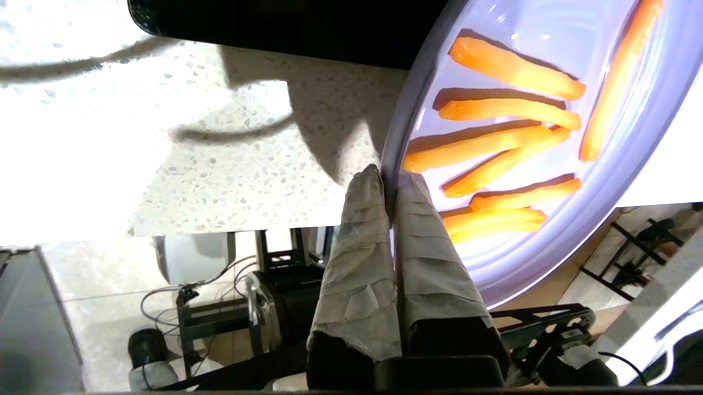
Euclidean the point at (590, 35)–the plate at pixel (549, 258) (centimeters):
12.9
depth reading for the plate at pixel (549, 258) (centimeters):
22.4
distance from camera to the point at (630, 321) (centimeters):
57.9
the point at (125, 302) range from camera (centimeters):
126.7
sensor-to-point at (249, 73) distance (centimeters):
15.4
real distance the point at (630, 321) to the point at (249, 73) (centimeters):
70.7
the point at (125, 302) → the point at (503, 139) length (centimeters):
146.4
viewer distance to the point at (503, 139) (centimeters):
17.2
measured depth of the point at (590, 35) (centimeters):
16.5
